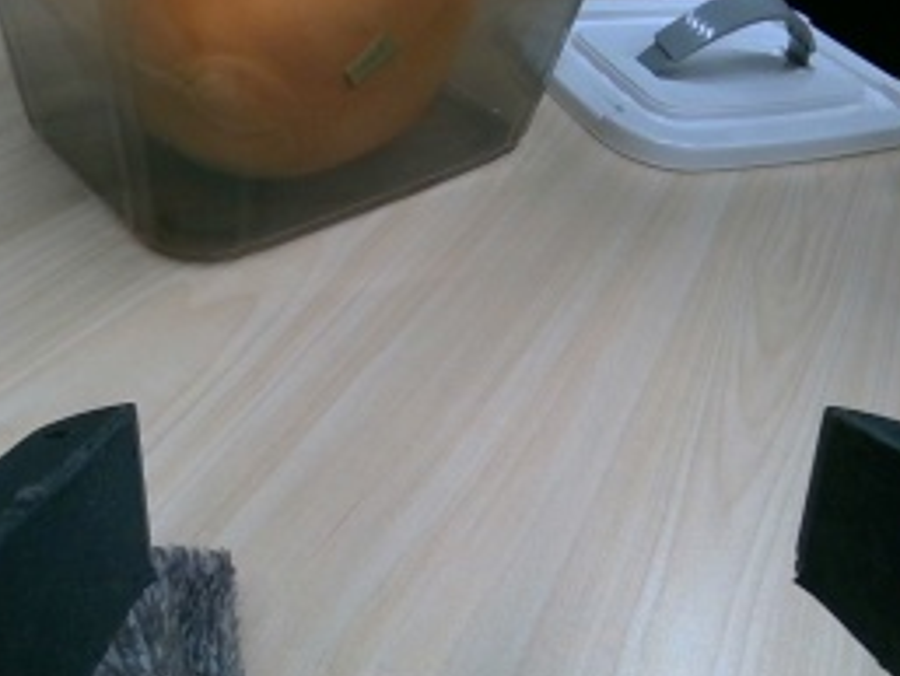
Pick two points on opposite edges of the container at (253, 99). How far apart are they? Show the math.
Real span ≈ 20.8 cm
Edge pixels: (26, 113), (530, 113)
Span in the image = 530 − 26 = 504 px
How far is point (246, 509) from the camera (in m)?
0.20
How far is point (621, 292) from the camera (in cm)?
29.7
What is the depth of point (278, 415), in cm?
22.8
